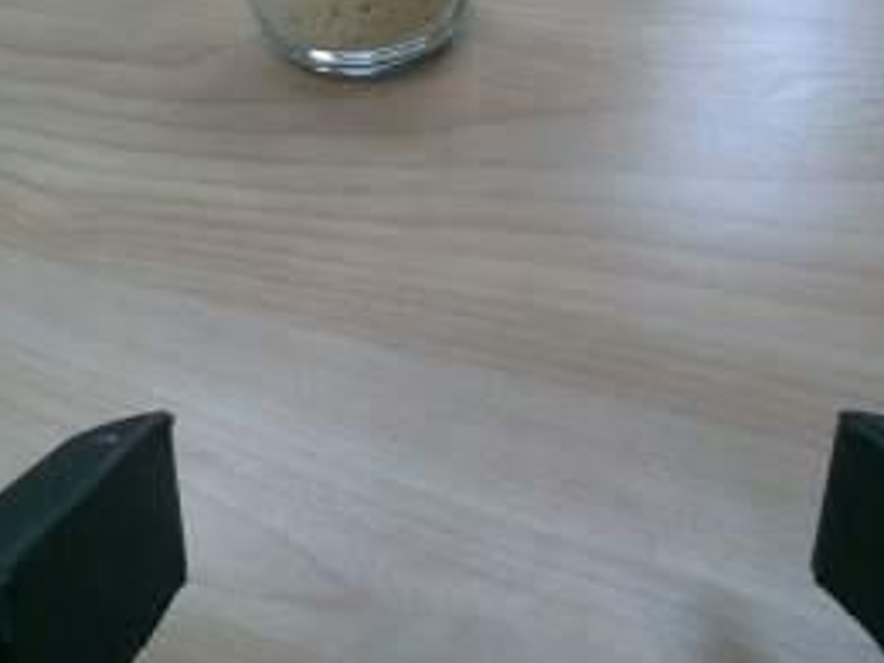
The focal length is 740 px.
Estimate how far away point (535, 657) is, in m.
0.115
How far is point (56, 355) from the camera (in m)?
0.152
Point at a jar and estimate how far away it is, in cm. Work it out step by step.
Pixel: (345, 32)
Endpoints: (266, 32), (453, 32)
Apparent span = 453 - 266 = 187 px
Actual span ≈ 4.8 cm
Distance = focal length · actual span / apparent span = 740 · 4.8 / 187 = 19.0 cm
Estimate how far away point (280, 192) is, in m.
0.174
